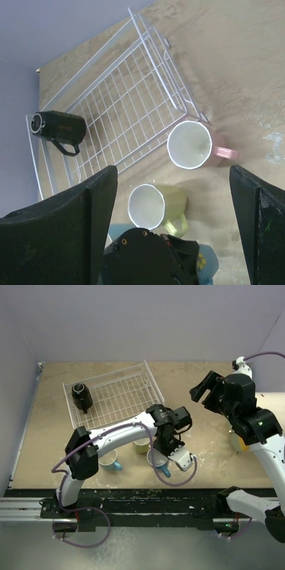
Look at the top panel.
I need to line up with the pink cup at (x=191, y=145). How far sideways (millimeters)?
The horizontal offset in the image from the tool tip to the pink cup at (x=191, y=145) is 33 millimeters to the right.
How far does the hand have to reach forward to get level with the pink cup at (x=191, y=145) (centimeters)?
Moving straight along its axis, the tool tip reaches the level of the pink cup at (x=191, y=145) after 20.9 centimeters.
